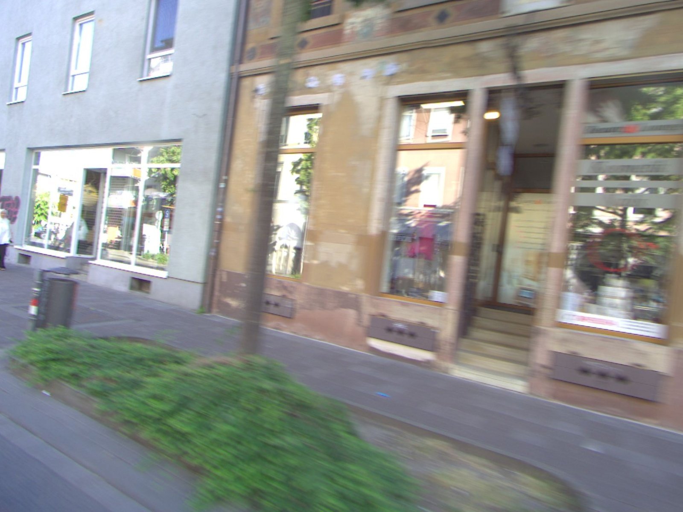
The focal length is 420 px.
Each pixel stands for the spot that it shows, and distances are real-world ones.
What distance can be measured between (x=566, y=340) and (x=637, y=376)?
2.46ft

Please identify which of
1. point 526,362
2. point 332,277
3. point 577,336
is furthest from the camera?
point 332,277

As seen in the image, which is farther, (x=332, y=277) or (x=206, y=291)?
(x=206, y=291)

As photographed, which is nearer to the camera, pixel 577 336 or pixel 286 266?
pixel 577 336

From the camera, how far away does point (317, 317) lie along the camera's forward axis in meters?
6.85

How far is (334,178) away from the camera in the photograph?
22.6ft

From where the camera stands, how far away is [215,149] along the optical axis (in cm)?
809

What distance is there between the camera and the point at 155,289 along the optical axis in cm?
873

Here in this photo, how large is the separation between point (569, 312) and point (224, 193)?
19.7ft

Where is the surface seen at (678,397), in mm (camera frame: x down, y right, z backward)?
(1459, 3587, -4558)

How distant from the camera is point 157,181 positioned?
11.4 meters

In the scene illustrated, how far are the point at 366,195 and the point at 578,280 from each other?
313 centimetres

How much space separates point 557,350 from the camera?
16.7 ft

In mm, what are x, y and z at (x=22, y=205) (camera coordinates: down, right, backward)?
(-1388, -9220, -11941)

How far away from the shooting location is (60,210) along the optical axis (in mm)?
13665

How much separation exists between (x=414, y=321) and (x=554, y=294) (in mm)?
1814

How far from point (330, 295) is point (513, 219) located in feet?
13.8

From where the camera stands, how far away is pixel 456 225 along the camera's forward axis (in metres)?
5.94

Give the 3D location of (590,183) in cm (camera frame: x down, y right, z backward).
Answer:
(-86, 304, -528)

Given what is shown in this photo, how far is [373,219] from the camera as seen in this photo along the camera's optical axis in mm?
6480

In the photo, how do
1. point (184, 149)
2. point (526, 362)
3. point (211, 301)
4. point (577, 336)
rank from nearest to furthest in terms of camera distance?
1. point (577, 336)
2. point (526, 362)
3. point (211, 301)
4. point (184, 149)

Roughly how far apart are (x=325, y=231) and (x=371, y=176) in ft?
3.68

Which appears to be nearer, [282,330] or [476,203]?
[476,203]
